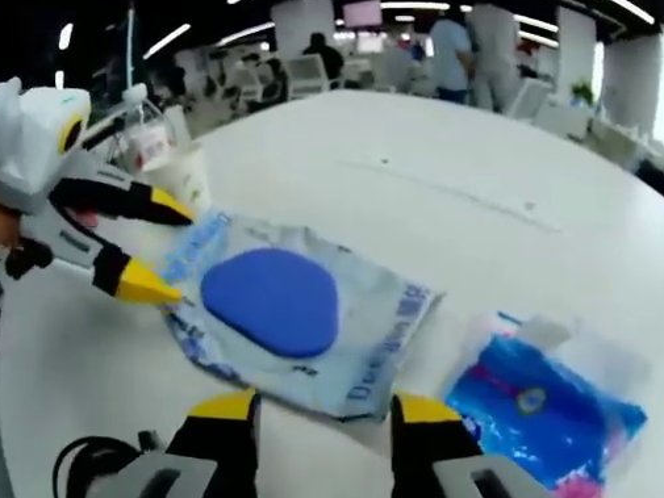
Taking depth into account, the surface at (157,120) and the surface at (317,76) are 285 cm apart.
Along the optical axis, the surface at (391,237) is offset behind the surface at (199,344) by 8 cm.
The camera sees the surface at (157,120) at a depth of 28 cm.
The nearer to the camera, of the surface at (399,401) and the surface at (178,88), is the surface at (399,401).
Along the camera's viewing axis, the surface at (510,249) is 22 cm out.
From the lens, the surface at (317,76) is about 257 cm away.
